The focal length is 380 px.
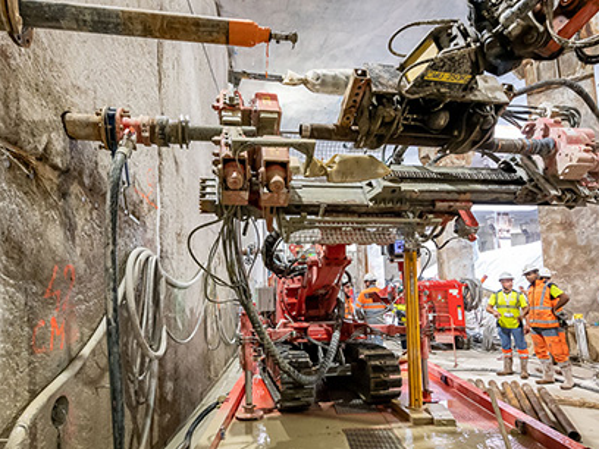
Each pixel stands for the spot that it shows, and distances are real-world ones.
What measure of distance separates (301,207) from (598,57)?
6.59ft

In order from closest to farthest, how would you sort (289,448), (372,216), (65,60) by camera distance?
(65,60), (289,448), (372,216)

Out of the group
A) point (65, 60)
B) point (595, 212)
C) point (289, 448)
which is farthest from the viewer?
point (595, 212)

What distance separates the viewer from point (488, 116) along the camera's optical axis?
2619 millimetres

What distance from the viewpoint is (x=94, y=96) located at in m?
2.59

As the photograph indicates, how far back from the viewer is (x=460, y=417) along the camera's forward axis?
3.43m

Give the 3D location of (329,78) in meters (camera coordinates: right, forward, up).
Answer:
(0.18, 2.47, 0.90)

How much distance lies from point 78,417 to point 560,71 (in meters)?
10.6

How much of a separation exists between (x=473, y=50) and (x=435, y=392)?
3.59 meters

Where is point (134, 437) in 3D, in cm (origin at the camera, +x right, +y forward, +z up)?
(-127, 276, -164)

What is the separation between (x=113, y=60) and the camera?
291 centimetres

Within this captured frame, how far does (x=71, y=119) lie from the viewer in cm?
217

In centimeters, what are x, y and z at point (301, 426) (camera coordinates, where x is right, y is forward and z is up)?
(1, 327, -180)

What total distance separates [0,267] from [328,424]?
9.23 ft

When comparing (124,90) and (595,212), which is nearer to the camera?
(124,90)

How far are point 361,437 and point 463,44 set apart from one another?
288 cm

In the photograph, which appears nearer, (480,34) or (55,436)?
(55,436)

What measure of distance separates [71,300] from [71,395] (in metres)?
0.54

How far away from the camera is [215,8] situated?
712 centimetres

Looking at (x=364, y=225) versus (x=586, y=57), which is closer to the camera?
(x=586, y=57)

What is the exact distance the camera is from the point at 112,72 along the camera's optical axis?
289cm

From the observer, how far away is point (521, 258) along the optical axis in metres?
19.8

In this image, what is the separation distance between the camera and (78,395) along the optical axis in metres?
2.13
